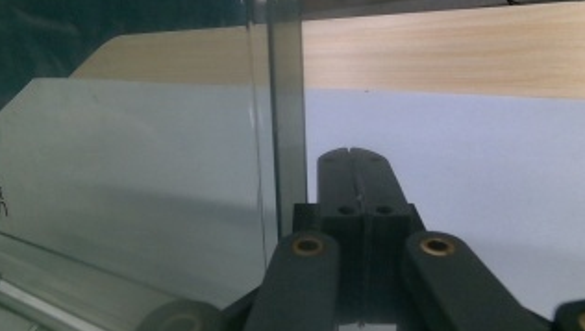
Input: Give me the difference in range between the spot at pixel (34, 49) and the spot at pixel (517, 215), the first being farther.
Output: roughly 0.027 m
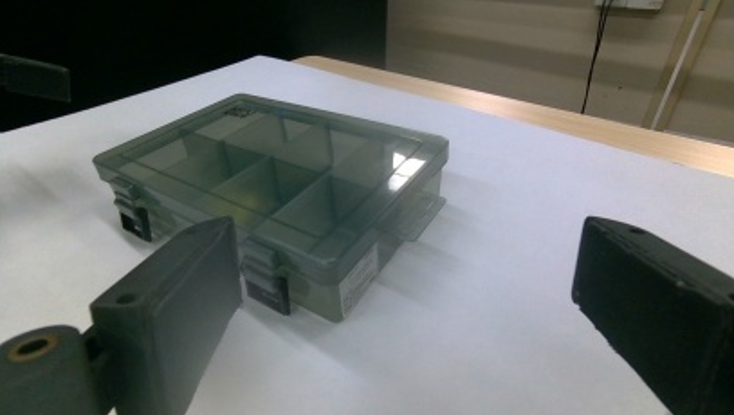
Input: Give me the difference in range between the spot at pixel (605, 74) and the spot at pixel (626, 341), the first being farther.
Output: roughly 1.177 m
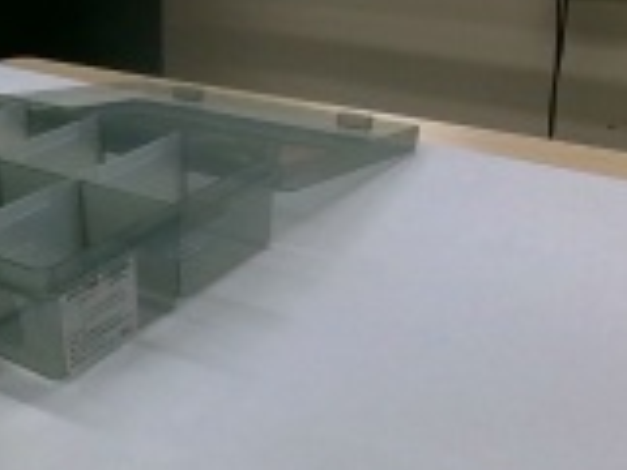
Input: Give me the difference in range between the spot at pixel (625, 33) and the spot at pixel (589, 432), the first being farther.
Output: roughly 1.218 m
